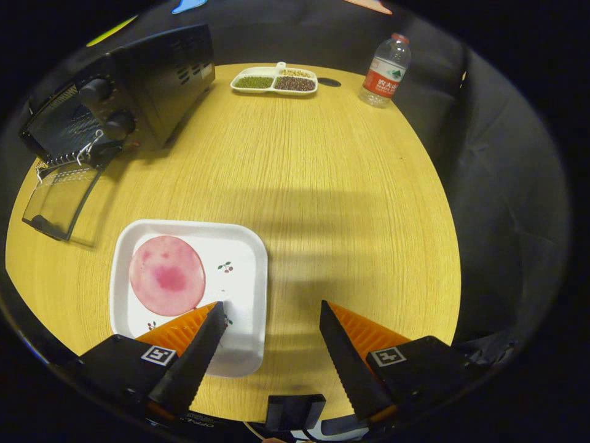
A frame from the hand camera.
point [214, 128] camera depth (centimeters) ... 22.2
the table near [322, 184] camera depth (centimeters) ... 19.4
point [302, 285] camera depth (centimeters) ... 15.6
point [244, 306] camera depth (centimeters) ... 14.5
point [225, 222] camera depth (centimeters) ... 16.9
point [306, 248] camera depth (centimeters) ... 16.8
